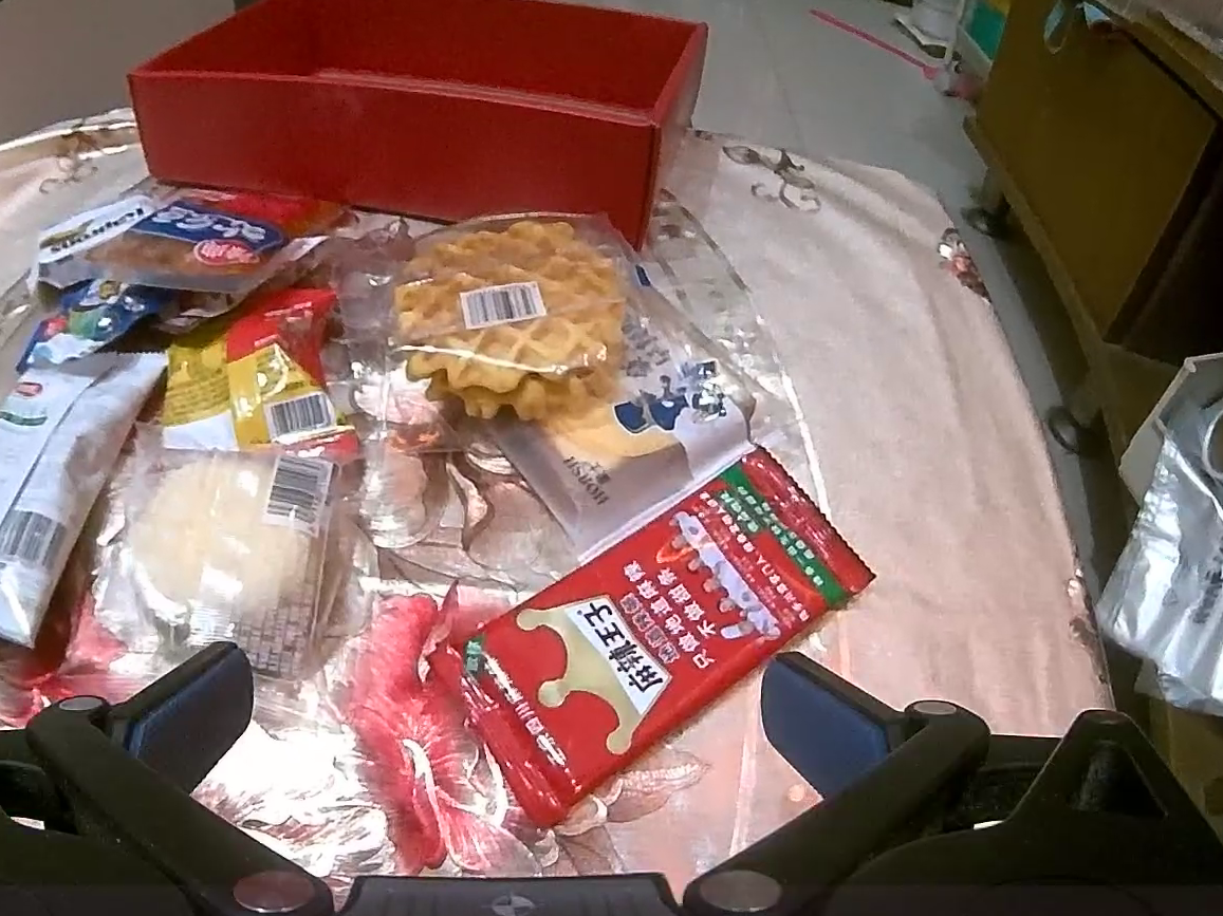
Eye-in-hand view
Question: The yellow-red packet near (261, 386) or the wooden cabinet: which one is farther away from the camera?
Answer: the wooden cabinet

Question: The long white packet near (39, 481) or the empty red box: which one is farther away from the camera?
Answer: the empty red box

Question: The round pale cake or the shiny flowered cloth: which one is farther away from the camera?
Answer: the shiny flowered cloth

Question: How far should the jaws open to grab the red packet near (663, 629), in centimetres?
Answer: 5.8 centimetres

Question: Give the 3D distance separating the long white packet near (39, 481) and the waffle pack near (515, 322). I need it in centimetres.
Answer: 17.6 centimetres

Question: How wide is the waffle pack from the gripper's point of view, in centimetres?
Answer: 7.7 centimetres

